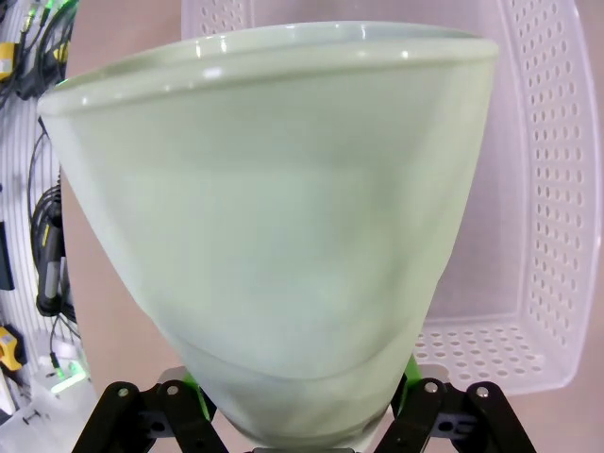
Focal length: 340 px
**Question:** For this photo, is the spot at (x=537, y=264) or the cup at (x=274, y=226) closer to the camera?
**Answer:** The cup at (x=274, y=226) sits closer.

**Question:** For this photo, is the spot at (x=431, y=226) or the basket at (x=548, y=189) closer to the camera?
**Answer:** The spot at (x=431, y=226) sits closer.

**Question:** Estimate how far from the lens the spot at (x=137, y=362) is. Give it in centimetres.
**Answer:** Looks like 29.8 cm.

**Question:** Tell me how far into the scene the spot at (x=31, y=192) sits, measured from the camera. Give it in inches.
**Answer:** The spot at (x=31, y=192) sits about 19.2 in away.

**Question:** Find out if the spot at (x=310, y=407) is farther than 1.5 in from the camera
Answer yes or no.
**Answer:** yes

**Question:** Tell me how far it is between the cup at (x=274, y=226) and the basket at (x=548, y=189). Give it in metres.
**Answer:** About 0.199 m apart.

